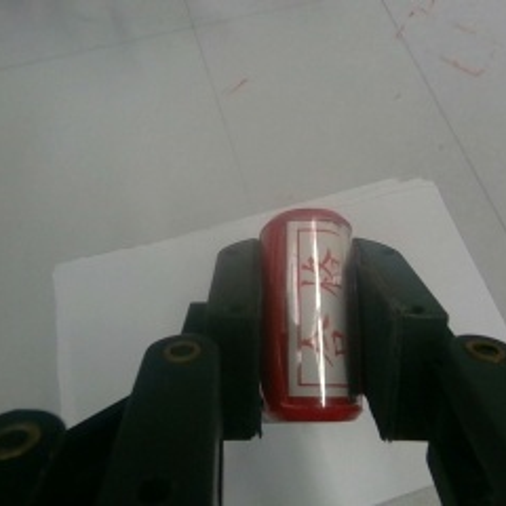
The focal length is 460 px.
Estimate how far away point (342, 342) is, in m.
0.09
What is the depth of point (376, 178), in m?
0.18
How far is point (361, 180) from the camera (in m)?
0.18
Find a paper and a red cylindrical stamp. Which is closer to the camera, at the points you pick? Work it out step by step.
Paper: pixel (313, 464), depth ≈ 14.4 cm
Red cylindrical stamp: pixel (306, 235), depth ≈ 9.5 cm
Comparison: 9.5 < 14.4
Closer to the camera: red cylindrical stamp
